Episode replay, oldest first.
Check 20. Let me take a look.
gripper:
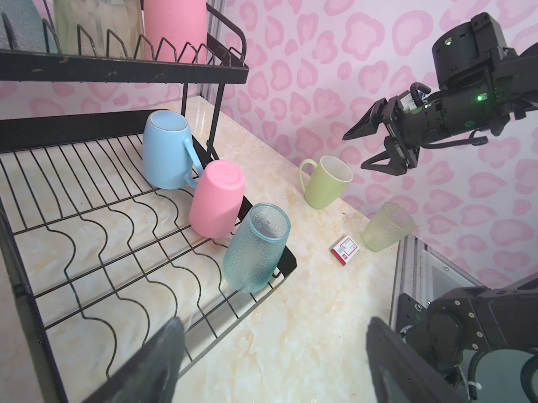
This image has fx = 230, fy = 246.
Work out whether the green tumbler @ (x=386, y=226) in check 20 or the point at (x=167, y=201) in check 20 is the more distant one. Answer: It's the green tumbler @ (x=386, y=226) in check 20.
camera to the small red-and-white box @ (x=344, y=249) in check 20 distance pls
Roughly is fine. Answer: It's about 49 cm away.
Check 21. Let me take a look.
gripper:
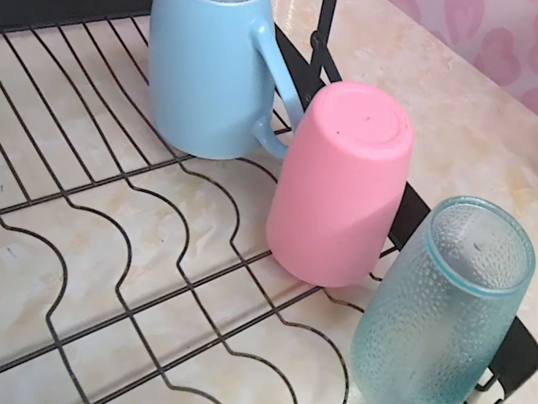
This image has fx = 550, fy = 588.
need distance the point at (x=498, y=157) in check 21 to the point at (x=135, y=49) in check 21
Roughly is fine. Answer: Approximately 33 cm.
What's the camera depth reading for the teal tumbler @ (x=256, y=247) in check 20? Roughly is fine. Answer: Approximately 28 cm.
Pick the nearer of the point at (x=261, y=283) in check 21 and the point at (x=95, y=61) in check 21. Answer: The point at (x=261, y=283) in check 21 is the nearer one.
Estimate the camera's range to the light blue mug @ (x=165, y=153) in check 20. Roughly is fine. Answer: Around 36 cm.
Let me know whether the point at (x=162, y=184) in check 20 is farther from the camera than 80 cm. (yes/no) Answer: no
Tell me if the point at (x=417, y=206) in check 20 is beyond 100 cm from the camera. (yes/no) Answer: no
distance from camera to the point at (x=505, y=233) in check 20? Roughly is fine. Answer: Around 53 cm.
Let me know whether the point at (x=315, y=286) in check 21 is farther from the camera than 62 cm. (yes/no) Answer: no
